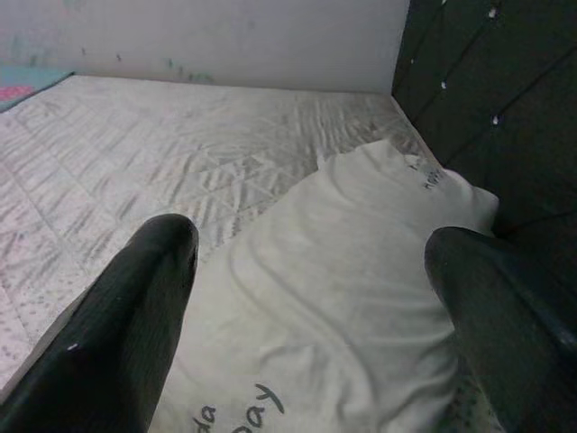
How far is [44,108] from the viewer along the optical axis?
3.460ft

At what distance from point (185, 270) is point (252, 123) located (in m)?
1.02

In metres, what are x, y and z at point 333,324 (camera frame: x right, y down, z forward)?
(0.037, 0.100, 0.342)

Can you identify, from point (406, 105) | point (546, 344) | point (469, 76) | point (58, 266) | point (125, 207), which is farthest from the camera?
point (406, 105)

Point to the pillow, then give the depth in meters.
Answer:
(333,298), 0.363 meters

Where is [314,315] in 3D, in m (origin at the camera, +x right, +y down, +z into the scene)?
(0.020, 0.093, 0.348)

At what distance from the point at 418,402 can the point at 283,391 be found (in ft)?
0.37

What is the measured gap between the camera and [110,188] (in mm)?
752

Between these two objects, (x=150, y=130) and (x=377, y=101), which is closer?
(x=150, y=130)

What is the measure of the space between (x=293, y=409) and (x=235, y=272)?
15.2 centimetres

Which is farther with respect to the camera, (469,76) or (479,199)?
(469,76)

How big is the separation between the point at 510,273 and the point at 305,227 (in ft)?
1.24

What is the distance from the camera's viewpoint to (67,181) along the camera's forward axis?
0.76 metres

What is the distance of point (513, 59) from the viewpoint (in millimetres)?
667

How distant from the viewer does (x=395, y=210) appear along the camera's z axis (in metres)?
0.48

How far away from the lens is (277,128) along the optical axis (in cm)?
104.4

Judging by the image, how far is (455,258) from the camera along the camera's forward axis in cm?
9.0

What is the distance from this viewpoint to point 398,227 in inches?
17.94
